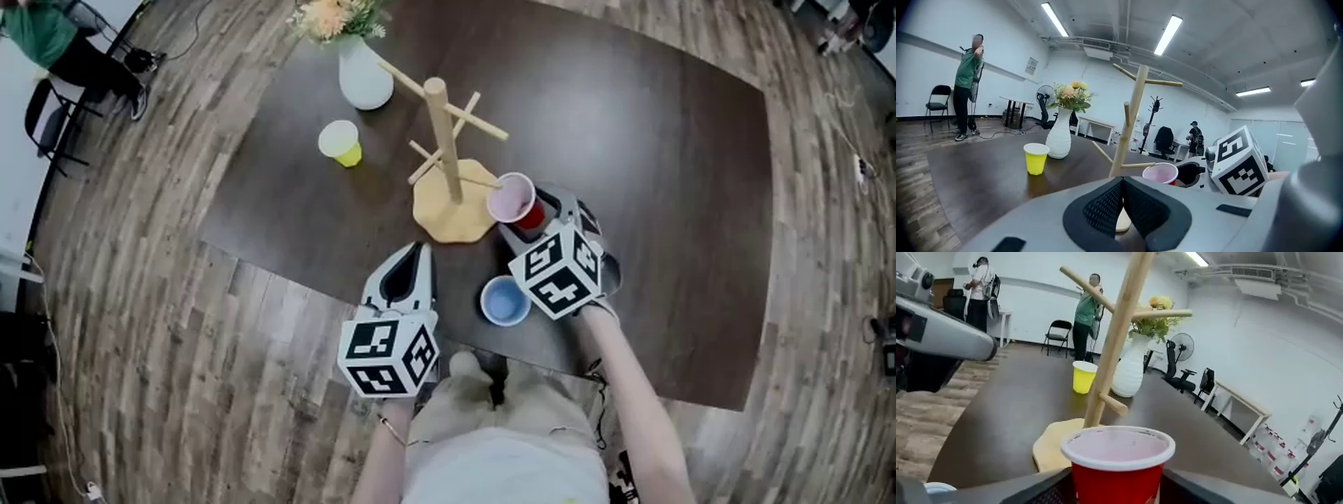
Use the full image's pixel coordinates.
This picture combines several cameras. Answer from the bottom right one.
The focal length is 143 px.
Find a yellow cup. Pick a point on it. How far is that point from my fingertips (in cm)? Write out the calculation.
Where the fingertips would meet: pixel (1110, 464), depth ≈ 10.7 cm
Yellow cup: pixel (1084, 376), depth ≈ 36.1 cm
Forward = object depth − fingertip depth = 36.1 − 10.7 = 25.4 cm
Right of the fingertips ≈ -8.3 cm
Down from the fingertips ≈ -10.6 cm
Distance = √(forward² + right² + down²) = √(25.4² + (-8.3)² + (-10.6)²) = 28.7 cm
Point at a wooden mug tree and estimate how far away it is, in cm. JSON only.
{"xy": [1123, 308], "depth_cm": 12.2}
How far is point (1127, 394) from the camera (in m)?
0.441
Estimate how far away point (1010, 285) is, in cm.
215.1
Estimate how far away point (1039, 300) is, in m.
2.584
